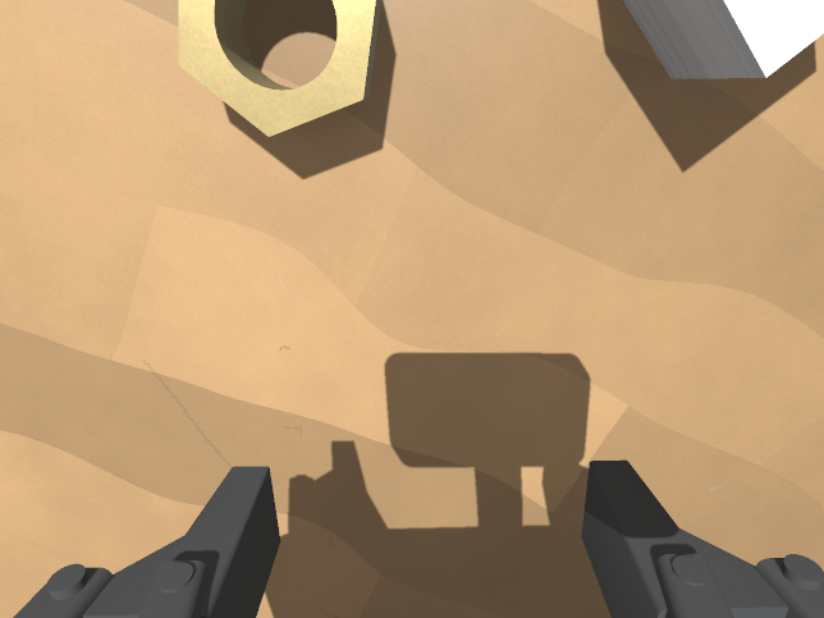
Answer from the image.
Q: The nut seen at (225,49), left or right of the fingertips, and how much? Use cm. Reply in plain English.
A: I'd say 4.3cm left.
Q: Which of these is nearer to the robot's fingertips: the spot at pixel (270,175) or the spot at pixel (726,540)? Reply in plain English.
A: The spot at pixel (270,175) is the nearer one.
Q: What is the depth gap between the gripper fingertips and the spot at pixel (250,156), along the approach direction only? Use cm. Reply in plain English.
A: The spot at pixel (250,156): 5.9cm.
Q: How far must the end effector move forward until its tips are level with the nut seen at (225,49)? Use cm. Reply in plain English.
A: About 4.0cm along the axis.
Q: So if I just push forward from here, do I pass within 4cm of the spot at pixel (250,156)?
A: No.
